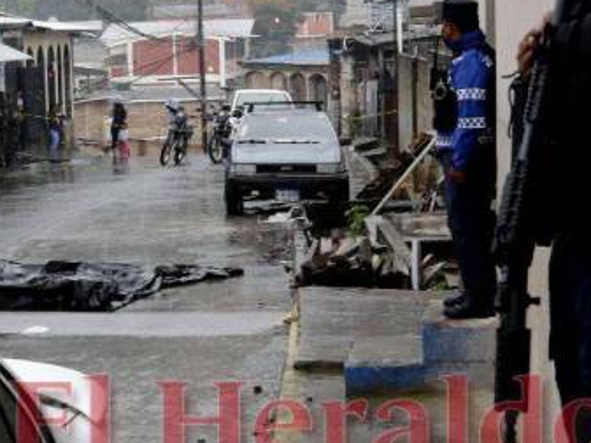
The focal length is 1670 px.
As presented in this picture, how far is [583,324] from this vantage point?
3.64 metres

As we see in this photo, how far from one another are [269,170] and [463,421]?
1603cm

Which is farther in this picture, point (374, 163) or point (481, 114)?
point (374, 163)

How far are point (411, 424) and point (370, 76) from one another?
40.8m

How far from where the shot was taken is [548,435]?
6490mm

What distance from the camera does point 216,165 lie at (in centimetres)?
4085

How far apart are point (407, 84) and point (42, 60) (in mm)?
23095

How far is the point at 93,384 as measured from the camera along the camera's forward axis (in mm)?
4974

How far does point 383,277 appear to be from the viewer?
1333 cm

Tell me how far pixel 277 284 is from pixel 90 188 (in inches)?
674

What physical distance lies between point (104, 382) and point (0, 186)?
1157 inches

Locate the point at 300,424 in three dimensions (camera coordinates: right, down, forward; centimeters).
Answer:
(3, 105, 867)

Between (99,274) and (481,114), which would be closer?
(481,114)

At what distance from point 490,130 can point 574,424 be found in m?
5.71

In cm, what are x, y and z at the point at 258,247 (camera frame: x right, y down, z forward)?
(-43, 31, 1956)

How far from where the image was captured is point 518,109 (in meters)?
4.20

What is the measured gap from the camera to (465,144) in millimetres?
9387

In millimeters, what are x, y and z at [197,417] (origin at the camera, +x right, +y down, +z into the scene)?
(-570, 1139, 9668)

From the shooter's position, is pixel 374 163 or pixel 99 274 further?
pixel 374 163

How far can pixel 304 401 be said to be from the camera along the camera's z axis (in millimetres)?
9267

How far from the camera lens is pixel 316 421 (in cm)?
867

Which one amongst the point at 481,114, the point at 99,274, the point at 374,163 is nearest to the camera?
the point at 481,114

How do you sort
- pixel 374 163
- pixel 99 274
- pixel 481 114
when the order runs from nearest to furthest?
pixel 481 114 < pixel 99 274 < pixel 374 163
